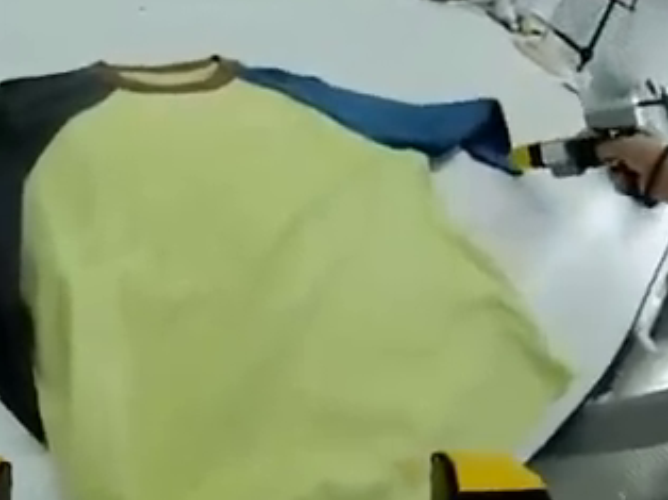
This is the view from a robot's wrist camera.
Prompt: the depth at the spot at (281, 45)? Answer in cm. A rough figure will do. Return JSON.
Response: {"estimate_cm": 51}

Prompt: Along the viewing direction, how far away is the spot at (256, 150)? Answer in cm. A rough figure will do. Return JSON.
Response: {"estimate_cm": 33}

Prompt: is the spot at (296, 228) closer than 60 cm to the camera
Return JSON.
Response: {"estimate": true}

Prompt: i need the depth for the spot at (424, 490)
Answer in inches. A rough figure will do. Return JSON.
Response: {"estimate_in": 8}

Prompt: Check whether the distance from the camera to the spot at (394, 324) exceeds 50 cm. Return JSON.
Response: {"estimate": false}

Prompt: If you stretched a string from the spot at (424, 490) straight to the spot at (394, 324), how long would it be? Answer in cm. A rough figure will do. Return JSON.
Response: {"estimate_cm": 10}

